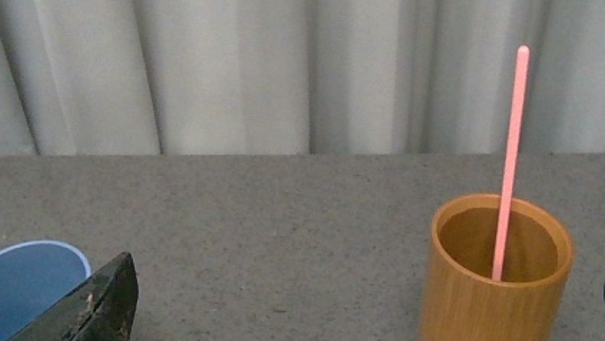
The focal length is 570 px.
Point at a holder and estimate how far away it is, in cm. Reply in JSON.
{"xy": [494, 331], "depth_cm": 32.0}
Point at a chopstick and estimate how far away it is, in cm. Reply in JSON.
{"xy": [511, 161], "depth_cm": 35.5}
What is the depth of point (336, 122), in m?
0.66
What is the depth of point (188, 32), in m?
0.59
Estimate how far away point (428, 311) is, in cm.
35.5
